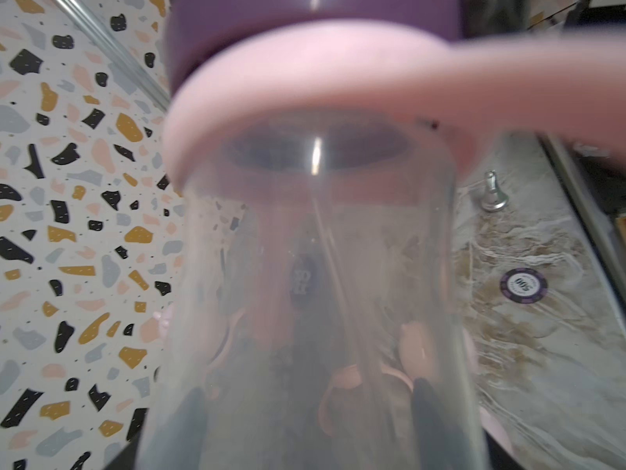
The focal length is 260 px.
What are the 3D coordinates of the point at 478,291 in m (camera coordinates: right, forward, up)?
(0.199, 0.324, -0.065)

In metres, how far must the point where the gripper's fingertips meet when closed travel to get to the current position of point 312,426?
0.018

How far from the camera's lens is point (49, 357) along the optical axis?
0.432 meters

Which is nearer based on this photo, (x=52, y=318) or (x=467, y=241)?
(x=467, y=241)

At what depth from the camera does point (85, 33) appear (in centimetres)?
58.7

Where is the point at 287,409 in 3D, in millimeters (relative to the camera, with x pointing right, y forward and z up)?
(-11, 109, -69)

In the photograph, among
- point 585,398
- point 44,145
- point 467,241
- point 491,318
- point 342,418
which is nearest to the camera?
point 342,418

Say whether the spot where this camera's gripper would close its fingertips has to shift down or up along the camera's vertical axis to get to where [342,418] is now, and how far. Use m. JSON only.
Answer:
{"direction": "down", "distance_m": 0.027}

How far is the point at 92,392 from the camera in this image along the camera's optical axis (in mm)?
467

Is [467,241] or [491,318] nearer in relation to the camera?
[491,318]

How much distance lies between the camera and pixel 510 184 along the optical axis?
38.1 cm

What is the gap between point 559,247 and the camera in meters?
0.307

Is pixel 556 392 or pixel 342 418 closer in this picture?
pixel 342 418

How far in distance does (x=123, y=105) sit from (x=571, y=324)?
884mm

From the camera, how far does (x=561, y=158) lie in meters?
0.360

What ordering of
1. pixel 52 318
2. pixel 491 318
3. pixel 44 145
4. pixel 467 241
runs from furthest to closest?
pixel 44 145, pixel 52 318, pixel 467 241, pixel 491 318

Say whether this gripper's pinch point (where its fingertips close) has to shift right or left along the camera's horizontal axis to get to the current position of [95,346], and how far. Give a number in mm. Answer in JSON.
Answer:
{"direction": "left", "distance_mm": 424}

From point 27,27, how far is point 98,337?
0.583 m

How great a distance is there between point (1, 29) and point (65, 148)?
20.8 cm

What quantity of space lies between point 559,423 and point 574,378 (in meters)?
0.041

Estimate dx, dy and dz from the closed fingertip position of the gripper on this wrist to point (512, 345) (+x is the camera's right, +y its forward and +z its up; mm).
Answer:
(212, 186, -54)

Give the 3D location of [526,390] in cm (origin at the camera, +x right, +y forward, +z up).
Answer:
(20.3, 25.4, -13.9)

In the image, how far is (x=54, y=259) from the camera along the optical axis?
1.526ft

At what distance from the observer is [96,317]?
497 millimetres

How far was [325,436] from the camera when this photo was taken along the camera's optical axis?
6.5 centimetres

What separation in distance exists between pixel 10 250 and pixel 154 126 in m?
0.401

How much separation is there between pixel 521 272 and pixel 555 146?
0.186 meters
